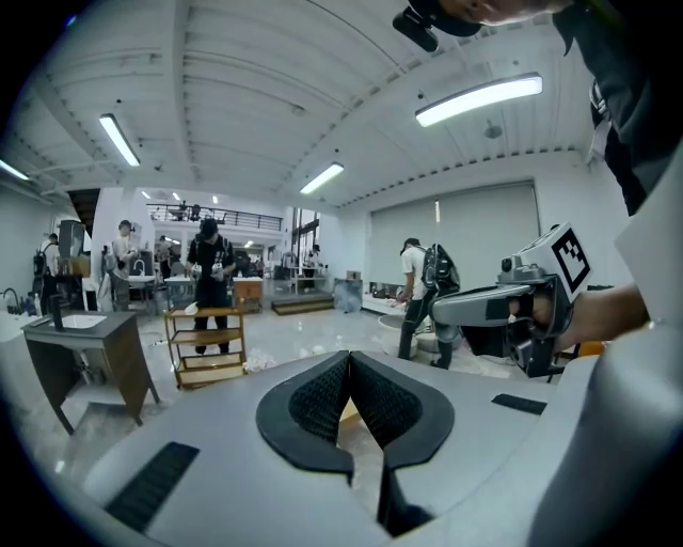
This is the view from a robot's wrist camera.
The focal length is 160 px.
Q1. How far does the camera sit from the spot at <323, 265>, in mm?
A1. Roughly 5088 millimetres from the viewpoint.

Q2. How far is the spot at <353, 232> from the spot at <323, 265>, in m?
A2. That's roughly 1.493 metres.

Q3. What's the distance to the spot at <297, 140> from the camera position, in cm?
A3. About 187.9 centimetres.

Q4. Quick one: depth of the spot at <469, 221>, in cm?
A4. About 238.3 centimetres from the camera.

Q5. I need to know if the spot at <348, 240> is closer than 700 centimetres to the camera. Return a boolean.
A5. True

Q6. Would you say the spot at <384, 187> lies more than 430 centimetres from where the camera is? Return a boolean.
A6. False

